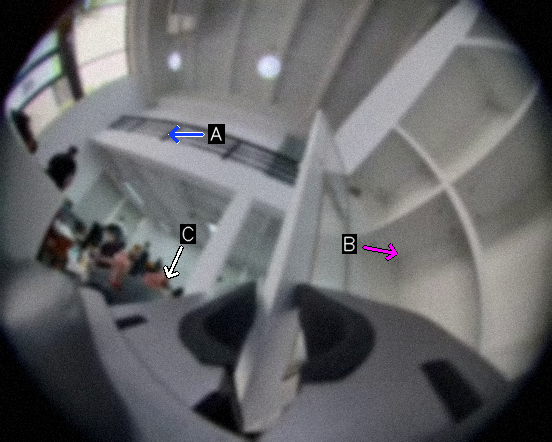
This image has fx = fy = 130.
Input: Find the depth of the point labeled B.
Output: roughly 0.34 m
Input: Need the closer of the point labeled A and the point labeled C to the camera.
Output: the point labeled A
